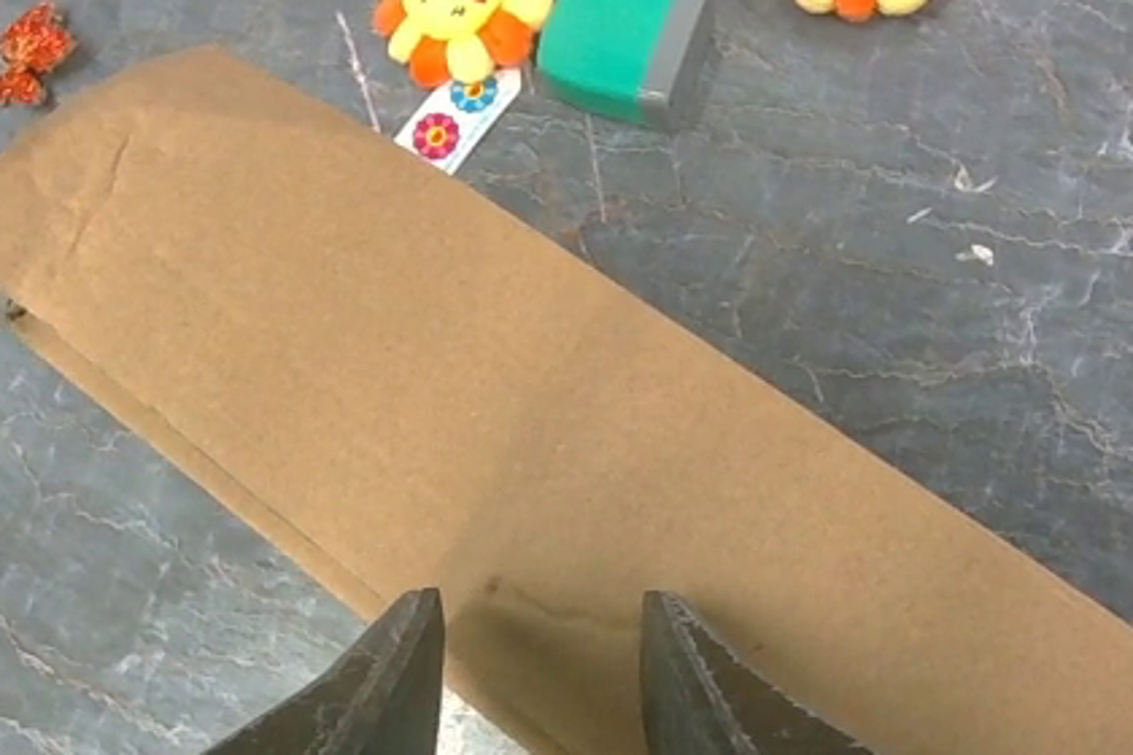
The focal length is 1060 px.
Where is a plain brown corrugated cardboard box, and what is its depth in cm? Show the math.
Pixel: (395, 376)
Endpoints: (507, 729), (745, 373)
Apparent span = √((745 - 507)² + (729 - 373)²) = 428 px
True span ≈ 6.4 cm
Distance from the camera = focal length · true span / apparent span = 1060 · 6.4 / 428 = 15.9 cm
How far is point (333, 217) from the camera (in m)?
0.170
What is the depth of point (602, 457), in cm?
15.9
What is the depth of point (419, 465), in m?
0.161
